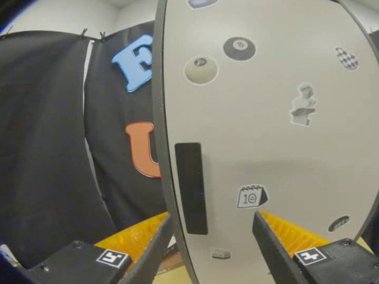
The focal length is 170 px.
Tell me the distance between the camera and the shoe cabinet door near x=276, y=135.
[A] 115 mm
[B] 196 mm
[C] 333 mm
[D] 567 mm
-> B
Camera-wise, the point at x=210, y=155 or the point at x=78, y=105, which is closer?
[A] the point at x=210, y=155
[B] the point at x=78, y=105
-> A
Please report the distance between the lens and the point at x=120, y=44.
[A] 956 mm
[B] 597 mm
-> A
What distance separates the point at x=210, y=155 from the point at x=118, y=190?
[A] 941 mm
[B] 441 mm
-> A
Is the point at x=118, y=190 nearer to the point the photo was taken from than the point at x=344, y=96?
[A] Yes
[B] No
-> B
So how far away from us is the point at x=95, y=217 in this picture?
[A] 514 mm
[B] 912 mm
[C] 1617 mm
[D] 290 mm
-> B
